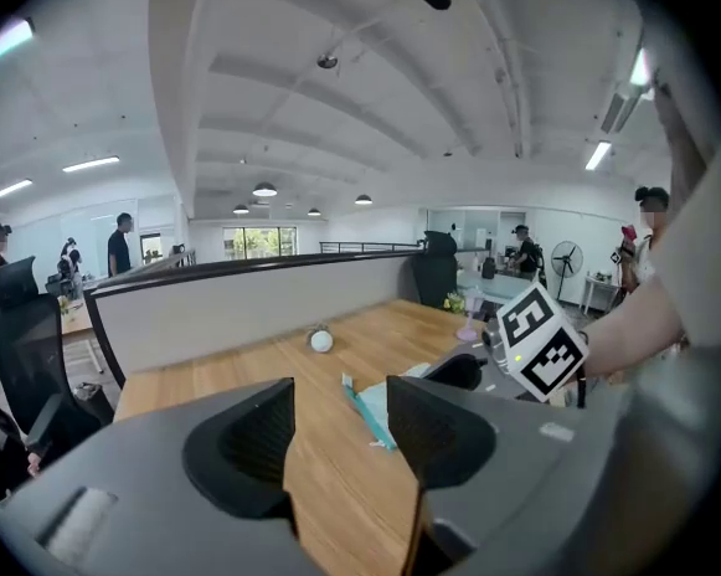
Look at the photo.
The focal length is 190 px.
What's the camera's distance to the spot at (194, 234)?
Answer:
4.860 m from the camera.
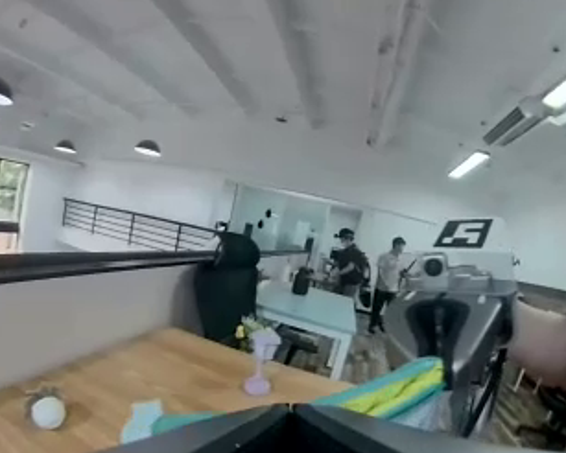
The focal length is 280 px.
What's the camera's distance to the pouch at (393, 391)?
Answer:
0.125 m from the camera.
